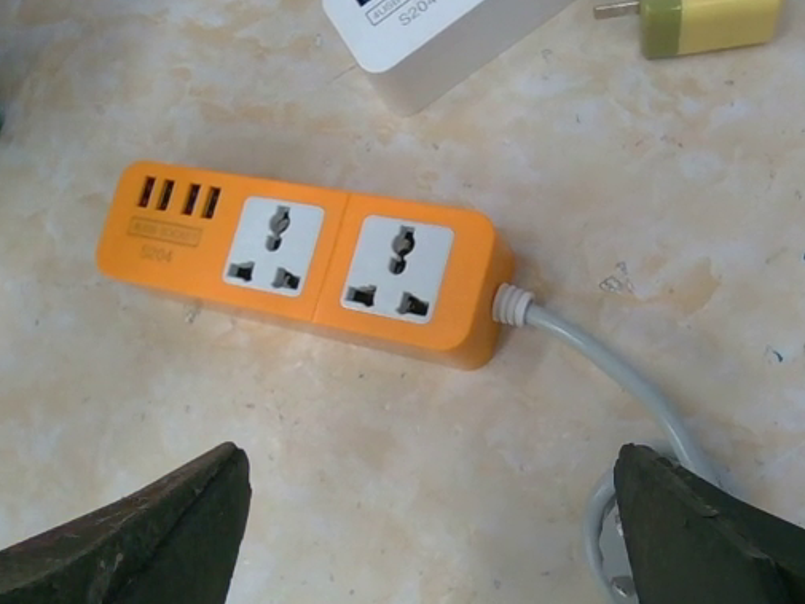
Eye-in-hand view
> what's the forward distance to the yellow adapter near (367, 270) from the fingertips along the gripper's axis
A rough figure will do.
~4in
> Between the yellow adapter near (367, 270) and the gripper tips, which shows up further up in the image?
the yellow adapter near (367, 270)
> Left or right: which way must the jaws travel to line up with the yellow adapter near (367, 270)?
left
